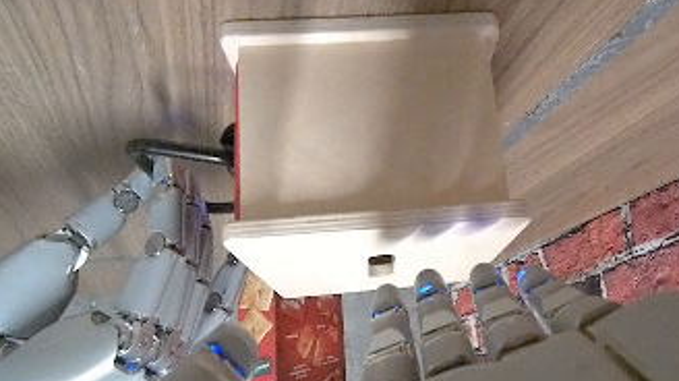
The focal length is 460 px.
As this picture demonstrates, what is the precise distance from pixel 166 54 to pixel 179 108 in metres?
0.05

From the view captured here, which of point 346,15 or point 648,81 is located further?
point 648,81

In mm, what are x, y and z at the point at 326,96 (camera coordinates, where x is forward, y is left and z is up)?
(255, 5, 44)

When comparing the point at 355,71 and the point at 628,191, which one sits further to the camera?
the point at 628,191

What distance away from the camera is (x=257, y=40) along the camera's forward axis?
267 millimetres

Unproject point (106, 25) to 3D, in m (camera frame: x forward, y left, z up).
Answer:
(0.275, 0.116, 0.075)

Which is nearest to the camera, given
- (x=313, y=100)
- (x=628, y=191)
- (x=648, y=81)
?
(x=313, y=100)

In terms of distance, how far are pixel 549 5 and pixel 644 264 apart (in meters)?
0.42

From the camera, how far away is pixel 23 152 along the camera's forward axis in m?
0.40

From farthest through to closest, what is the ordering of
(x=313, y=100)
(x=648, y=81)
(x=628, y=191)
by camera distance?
(x=628, y=191), (x=648, y=81), (x=313, y=100)

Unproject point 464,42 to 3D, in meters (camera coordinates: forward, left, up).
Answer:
(0.257, -0.070, 0.074)

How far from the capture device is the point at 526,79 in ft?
1.03

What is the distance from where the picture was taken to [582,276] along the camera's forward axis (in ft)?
2.07

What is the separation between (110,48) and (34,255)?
113 millimetres

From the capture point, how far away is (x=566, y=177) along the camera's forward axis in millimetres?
466

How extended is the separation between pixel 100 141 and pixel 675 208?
57.9 centimetres

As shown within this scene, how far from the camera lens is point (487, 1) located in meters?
0.25

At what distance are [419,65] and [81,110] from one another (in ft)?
0.75

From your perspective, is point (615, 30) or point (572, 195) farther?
point (572, 195)

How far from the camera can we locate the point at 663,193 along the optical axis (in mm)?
502

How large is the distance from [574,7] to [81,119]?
1.063ft

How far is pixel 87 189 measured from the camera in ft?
1.51

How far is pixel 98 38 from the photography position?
283 millimetres
